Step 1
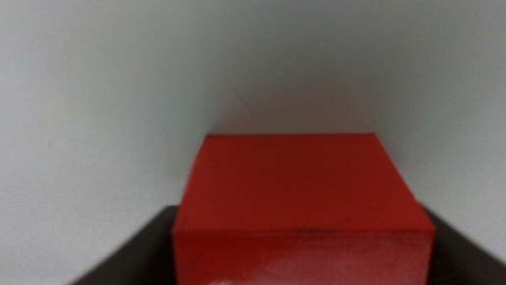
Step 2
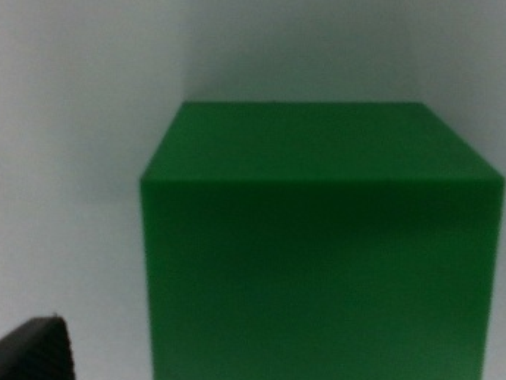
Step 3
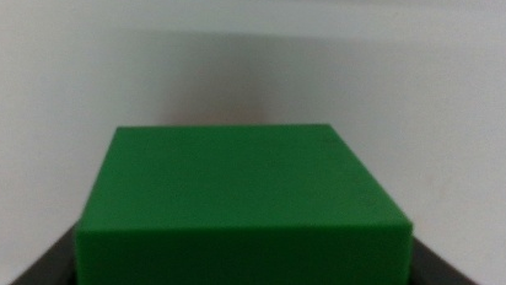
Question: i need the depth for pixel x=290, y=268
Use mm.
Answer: 96

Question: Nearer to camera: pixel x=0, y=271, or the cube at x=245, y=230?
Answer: cube at x=245, y=230

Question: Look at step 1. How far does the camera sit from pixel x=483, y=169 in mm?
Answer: 132

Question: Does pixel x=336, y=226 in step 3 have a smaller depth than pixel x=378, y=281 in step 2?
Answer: Yes.

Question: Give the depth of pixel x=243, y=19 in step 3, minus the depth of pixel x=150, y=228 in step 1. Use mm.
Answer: 113

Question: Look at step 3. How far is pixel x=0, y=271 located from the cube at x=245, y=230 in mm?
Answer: 171

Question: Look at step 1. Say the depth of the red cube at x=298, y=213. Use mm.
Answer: 92

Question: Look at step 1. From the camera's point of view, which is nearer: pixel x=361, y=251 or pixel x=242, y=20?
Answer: pixel x=361, y=251

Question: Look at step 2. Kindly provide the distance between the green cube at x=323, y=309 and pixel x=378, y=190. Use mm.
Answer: 25

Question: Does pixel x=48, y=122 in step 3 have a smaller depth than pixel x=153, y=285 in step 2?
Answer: No.

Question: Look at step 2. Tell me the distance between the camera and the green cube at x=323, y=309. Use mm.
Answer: 122

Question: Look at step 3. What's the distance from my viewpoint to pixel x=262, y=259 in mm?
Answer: 94

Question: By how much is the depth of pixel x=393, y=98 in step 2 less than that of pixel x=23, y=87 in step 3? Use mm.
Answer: 48

